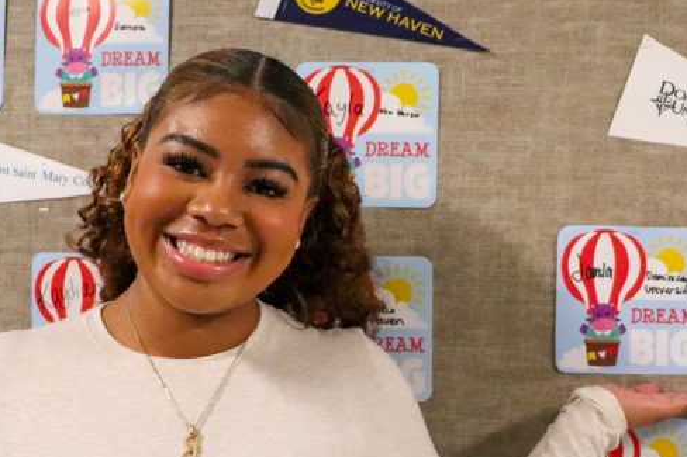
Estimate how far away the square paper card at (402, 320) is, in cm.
100.5
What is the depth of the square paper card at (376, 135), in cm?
98.9
